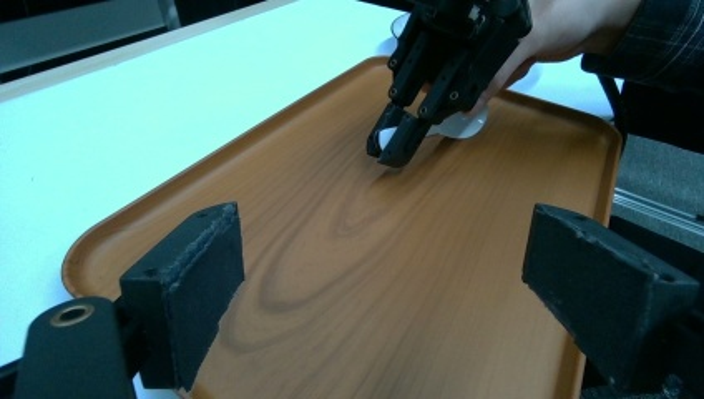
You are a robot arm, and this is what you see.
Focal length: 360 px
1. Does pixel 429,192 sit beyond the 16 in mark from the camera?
No.
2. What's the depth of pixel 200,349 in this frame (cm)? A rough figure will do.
I'd estimate 8 cm.
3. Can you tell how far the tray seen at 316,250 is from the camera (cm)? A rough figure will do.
Roughly 23 cm.
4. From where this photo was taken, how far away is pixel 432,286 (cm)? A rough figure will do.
Pixel 432,286 sits about 21 cm away.
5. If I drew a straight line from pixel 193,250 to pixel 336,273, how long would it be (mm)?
It's about 151 mm.
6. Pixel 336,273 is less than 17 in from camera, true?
Yes.
